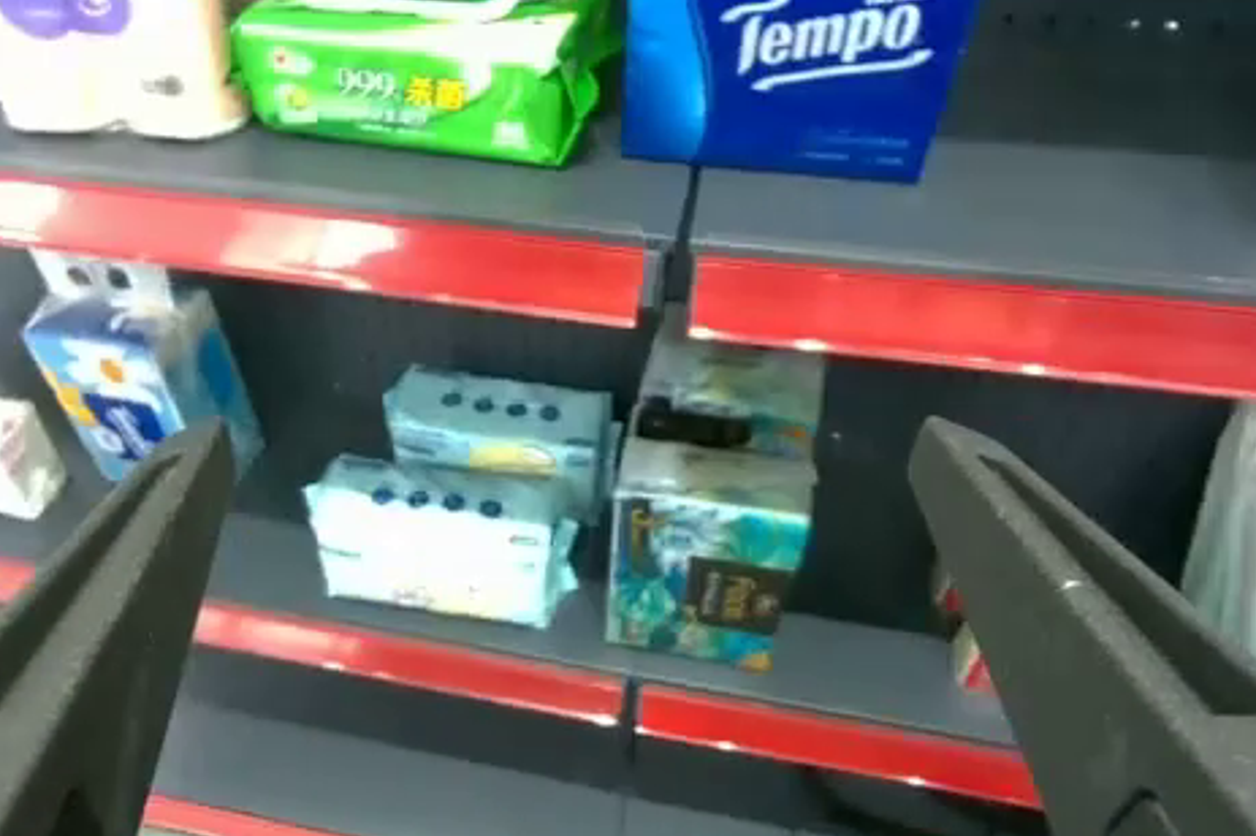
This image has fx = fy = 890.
Determine the physical width of the teal patterned box @ 714,506. Measure in inches. Answer: roughly 5.0 in
Is the green tissue pack @ 419,63 or is the teal patterned box @ 714,506 the farther one from the camera? Answer: the teal patterned box
